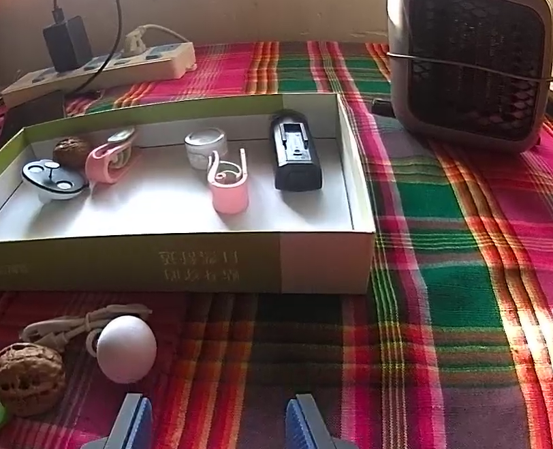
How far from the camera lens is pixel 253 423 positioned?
13.5 cm

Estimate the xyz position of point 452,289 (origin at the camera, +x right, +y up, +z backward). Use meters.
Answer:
(0.081, -0.027, -0.179)

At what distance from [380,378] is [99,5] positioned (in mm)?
627

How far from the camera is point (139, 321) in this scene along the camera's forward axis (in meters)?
0.149

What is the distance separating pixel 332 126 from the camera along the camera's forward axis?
0.283m

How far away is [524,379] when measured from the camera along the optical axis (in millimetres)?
142

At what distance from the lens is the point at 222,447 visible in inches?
5.05

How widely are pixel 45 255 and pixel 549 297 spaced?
0.243 metres

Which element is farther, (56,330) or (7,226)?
(7,226)

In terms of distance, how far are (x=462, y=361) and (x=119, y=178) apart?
23.0cm

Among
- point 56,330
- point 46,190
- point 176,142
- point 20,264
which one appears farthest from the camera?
point 176,142

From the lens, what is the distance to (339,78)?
408 millimetres

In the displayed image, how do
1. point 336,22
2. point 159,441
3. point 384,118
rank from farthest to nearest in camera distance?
point 336,22 > point 384,118 > point 159,441

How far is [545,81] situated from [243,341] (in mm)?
258

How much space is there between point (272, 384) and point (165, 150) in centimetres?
19.9

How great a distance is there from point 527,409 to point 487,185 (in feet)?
0.514

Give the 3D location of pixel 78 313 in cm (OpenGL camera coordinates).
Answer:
(-9.2, -4.0, -17.7)

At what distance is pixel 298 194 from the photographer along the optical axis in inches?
9.42

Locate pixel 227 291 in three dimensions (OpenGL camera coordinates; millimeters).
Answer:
(-21, -29, -182)

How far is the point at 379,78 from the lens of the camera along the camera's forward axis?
1.351ft

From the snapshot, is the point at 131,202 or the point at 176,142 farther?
the point at 176,142

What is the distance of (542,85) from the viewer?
234mm

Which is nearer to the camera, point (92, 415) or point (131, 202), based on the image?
point (92, 415)
